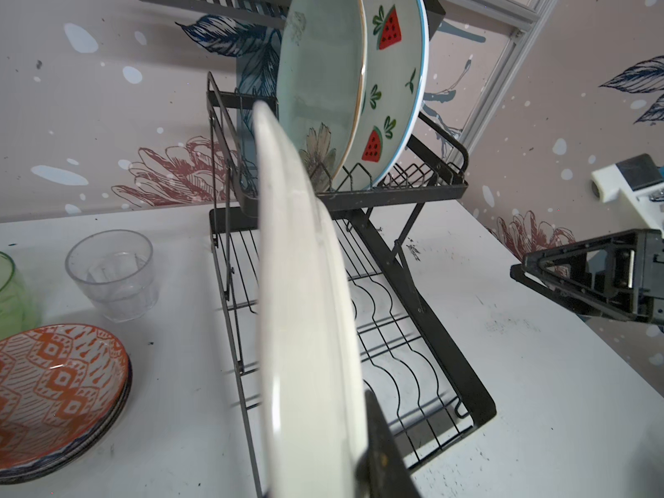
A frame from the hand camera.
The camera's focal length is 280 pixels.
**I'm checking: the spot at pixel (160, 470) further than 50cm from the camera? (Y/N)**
N.

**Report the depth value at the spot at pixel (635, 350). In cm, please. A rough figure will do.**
58cm.

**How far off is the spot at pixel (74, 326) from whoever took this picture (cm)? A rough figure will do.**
29cm.

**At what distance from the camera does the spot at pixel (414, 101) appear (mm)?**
229mm.

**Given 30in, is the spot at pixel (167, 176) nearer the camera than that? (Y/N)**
Y.

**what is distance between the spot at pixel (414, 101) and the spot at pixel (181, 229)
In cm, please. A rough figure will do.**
45cm.

